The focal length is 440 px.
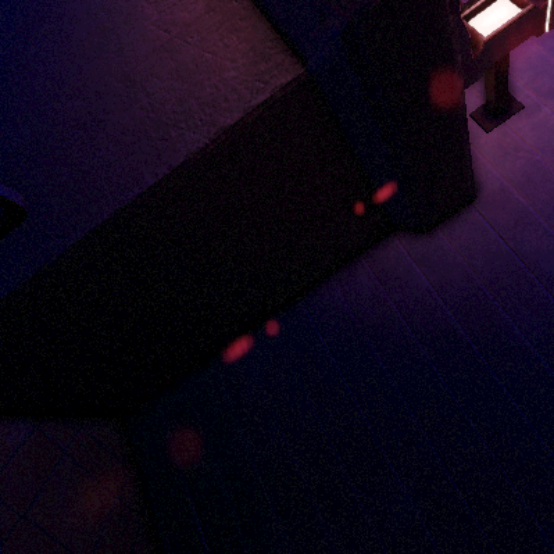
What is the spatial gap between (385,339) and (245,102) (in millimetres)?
3287

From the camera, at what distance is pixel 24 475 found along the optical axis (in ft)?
16.6

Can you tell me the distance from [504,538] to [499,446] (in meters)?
0.83

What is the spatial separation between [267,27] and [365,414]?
13.6ft

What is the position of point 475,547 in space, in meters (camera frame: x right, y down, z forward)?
(1.99, 2.68, 4.34)

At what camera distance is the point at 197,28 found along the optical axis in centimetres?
383

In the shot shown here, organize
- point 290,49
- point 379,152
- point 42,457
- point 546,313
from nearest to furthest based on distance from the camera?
point 290,49
point 379,152
point 546,313
point 42,457

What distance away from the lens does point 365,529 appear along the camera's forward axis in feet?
15.9

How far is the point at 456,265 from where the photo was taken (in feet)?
17.0

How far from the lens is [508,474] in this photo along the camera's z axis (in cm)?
437

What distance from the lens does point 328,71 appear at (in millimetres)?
3071

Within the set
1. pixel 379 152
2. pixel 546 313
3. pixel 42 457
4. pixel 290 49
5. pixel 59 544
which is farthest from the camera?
pixel 42 457

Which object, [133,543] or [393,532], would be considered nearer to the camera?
[393,532]

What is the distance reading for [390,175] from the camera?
4279 millimetres

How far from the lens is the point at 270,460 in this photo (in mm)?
5561

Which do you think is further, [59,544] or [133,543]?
[133,543]

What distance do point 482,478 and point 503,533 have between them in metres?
0.51

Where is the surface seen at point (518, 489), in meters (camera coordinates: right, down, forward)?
(2.43, 2.12, 4.30)

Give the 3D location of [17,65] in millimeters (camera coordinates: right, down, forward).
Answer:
(-2715, -2250, 4942)

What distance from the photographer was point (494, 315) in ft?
15.9

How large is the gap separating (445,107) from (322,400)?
11.8 ft

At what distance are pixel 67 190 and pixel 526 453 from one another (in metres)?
4.99

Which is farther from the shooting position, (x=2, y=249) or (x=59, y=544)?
(x=59, y=544)
